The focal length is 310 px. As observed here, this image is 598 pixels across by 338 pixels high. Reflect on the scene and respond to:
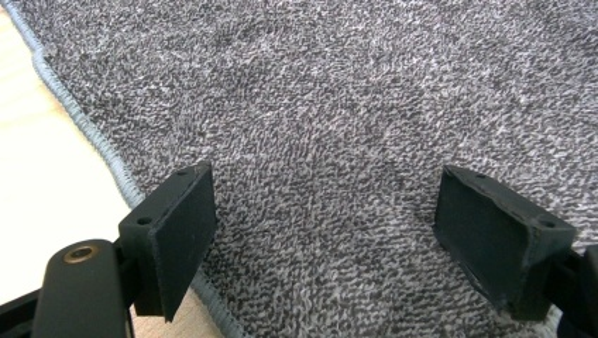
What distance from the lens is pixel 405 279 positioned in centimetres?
9.6

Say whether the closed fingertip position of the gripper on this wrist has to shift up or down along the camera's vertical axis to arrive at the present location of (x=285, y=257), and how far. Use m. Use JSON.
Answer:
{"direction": "down", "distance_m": 0.021}

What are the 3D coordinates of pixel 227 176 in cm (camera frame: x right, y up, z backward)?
(-2.6, -0.3, -11.3)

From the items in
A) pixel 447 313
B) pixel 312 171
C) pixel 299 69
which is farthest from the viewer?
pixel 299 69

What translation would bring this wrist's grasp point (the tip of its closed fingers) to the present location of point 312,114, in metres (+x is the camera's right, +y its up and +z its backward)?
(-0.004, 0.030, -0.012)

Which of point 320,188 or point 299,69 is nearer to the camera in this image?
point 320,188

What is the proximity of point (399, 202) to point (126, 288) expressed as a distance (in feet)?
0.28

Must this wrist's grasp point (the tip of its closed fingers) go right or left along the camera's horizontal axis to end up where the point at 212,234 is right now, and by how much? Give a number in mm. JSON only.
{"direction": "left", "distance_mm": 37}

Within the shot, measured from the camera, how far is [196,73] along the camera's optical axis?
5.35 inches

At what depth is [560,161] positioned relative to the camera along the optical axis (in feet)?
0.37

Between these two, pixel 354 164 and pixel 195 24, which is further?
pixel 195 24

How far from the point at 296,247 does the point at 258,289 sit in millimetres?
18

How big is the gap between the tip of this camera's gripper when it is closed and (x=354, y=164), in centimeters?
1.5

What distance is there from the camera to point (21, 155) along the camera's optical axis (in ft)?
0.39

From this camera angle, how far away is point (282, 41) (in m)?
0.14

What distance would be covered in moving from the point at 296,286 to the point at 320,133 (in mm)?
58

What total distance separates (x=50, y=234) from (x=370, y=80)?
13.4cm

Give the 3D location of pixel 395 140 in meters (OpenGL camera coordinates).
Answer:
(0.038, 0.011, -0.119)

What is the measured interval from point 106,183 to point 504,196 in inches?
4.96

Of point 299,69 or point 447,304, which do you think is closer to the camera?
point 447,304

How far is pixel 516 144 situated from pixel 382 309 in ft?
0.27

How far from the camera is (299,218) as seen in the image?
106 millimetres

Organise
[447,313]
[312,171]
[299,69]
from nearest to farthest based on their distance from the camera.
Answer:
[447,313], [312,171], [299,69]

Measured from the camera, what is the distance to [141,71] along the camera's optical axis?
0.14 meters

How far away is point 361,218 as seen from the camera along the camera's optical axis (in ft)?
0.35

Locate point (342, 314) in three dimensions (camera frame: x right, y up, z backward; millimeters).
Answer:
(13, -44, -92)

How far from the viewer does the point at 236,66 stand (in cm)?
13.7
